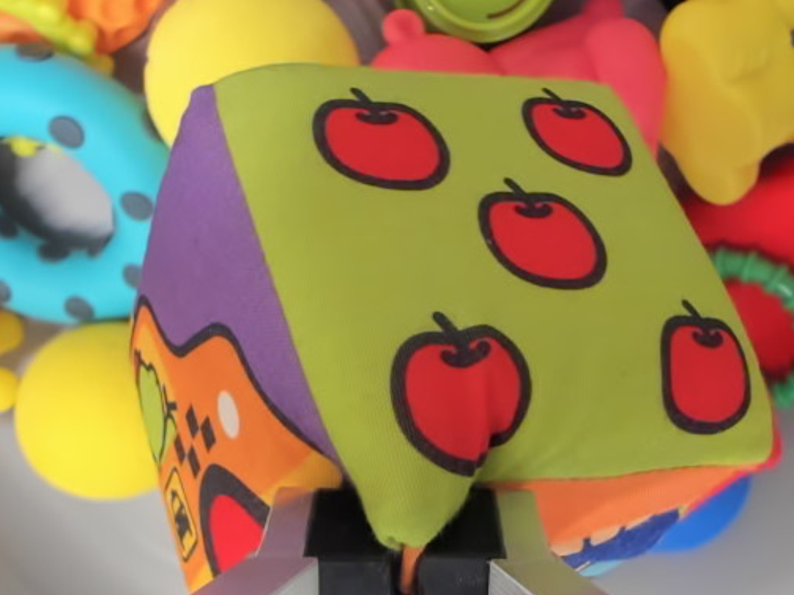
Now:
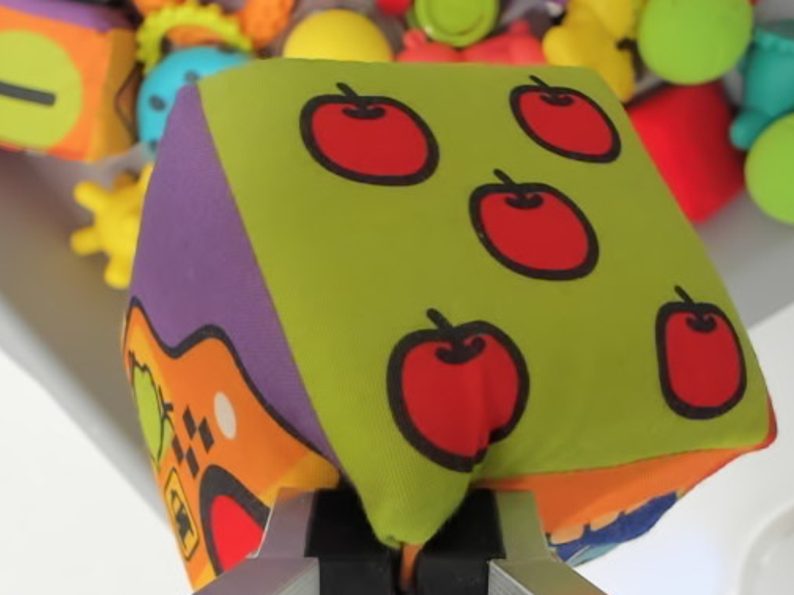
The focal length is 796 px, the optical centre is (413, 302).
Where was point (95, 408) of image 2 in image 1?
out of view
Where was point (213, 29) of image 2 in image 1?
[14, 12]
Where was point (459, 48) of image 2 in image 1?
[487, 42]
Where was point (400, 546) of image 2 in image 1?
moved
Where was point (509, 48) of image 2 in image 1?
[586, 40]
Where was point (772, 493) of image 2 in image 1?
out of view
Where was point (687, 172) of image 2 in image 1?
out of view
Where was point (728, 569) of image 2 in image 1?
out of view
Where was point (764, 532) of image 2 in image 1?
out of view
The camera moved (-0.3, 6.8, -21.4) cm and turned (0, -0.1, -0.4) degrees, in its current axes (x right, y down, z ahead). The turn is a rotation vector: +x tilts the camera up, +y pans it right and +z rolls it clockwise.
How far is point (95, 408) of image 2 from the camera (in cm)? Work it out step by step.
Match in image 1: out of view, so can't triangulate
Depth ~ 43.6 cm
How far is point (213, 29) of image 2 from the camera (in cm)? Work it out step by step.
Match in image 1: (14, 12)
Lens distortion: small
With the camera's turn undone = (14, 12) rotated by (0, 0.1, 0.4) degrees = (18, 9)
Parallax in x = 18 - 213 = -195 px
Pixels from centre = 18 - 413 = -395 px
Depth = (focal length * move right - pixels from centre * move ahead) / parallax = (796 * (-0.3) - (-395) * (-21.4)) / (-195) = (-238.8 - 8453) / (-195) = -8691.8 / (-195) = 44.6 cm
